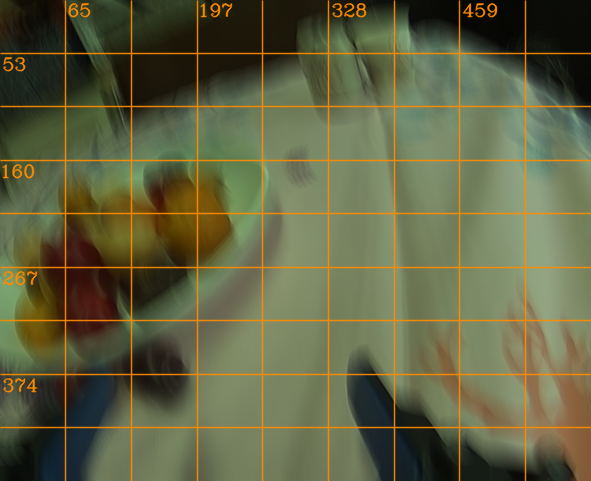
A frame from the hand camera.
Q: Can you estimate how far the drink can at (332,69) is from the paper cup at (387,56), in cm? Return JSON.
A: {"value_cm": 6.5}
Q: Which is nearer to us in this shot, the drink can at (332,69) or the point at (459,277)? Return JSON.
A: {"value": "point at (459,277)"}
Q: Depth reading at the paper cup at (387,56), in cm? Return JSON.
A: {"value_cm": 37.8}
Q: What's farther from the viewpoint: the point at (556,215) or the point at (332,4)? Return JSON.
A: {"value": "point at (332,4)"}
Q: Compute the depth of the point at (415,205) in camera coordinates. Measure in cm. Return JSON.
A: {"value_cm": 24.4}
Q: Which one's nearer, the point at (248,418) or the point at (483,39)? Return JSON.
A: {"value": "point at (248,418)"}
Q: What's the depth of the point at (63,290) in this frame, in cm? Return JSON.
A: {"value_cm": 20.9}
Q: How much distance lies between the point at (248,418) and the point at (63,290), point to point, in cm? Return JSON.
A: {"value_cm": 14.4}
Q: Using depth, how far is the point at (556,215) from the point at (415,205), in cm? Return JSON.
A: {"value_cm": 9.6}
